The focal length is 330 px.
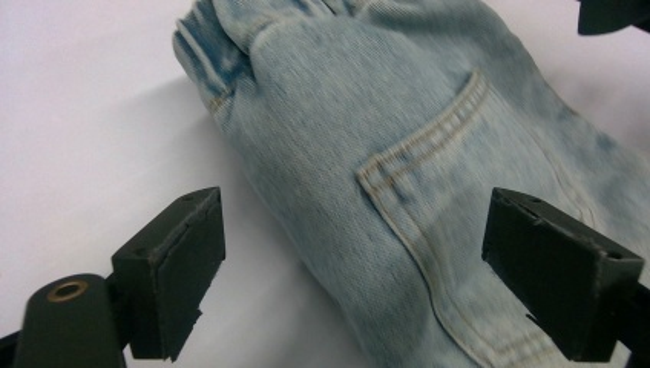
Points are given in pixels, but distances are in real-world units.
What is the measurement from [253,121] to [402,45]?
74mm

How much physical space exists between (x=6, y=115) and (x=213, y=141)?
0.101m

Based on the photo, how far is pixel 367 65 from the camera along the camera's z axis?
0.124 meters

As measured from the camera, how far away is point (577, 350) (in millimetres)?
64

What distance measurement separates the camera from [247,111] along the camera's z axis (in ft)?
0.361

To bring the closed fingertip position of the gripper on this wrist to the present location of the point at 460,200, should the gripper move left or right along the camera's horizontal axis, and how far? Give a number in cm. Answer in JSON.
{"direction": "right", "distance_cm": 3.9}

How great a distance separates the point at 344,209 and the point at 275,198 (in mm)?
24

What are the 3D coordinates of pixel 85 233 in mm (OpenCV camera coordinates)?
(-101, 21, 139)

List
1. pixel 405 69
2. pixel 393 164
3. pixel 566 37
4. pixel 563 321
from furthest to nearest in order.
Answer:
pixel 566 37 → pixel 405 69 → pixel 393 164 → pixel 563 321

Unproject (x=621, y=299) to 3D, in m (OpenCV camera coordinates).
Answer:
(0.054, 0.021, 0.061)

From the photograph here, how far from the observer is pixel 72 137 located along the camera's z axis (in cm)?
16.3

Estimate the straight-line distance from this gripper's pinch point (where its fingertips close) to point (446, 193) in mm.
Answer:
32

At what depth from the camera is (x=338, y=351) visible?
0.426 ft

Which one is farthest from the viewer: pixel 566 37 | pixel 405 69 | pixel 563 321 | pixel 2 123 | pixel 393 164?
pixel 566 37

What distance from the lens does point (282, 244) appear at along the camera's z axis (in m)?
0.151

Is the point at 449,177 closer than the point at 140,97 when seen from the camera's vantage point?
Yes

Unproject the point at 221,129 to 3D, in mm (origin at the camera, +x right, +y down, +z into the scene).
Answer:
(-37, -19, 118)

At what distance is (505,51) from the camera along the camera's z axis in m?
0.181

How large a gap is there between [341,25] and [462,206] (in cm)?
8.1

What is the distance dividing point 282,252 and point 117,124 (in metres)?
0.111

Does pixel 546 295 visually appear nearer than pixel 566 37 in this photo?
Yes

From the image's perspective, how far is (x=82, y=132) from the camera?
166 mm

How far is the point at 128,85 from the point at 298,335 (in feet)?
0.542

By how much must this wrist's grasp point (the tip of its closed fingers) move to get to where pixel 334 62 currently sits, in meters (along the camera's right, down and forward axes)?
(-0.006, -0.050, 0.001)

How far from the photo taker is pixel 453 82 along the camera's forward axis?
0.142m

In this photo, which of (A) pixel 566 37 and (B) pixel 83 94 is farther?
(A) pixel 566 37

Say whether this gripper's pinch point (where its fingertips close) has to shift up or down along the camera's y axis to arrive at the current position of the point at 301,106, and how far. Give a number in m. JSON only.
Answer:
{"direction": "up", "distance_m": 0.032}
